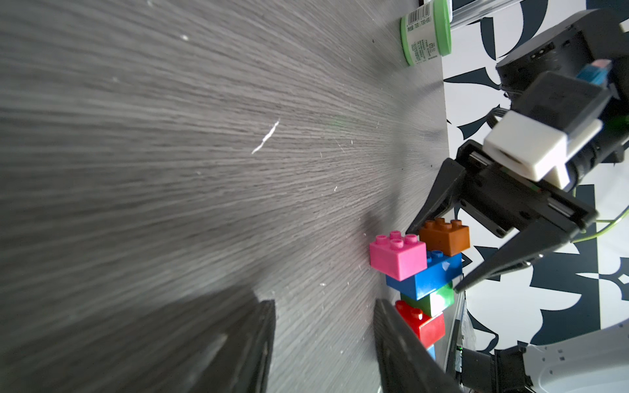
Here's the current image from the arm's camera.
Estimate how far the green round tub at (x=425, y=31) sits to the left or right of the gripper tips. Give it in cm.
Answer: right: 13.6 centimetres
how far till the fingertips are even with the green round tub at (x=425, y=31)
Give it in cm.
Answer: 27.0 centimetres
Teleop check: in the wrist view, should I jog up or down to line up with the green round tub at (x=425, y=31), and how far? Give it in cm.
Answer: up: 13.1 centimetres
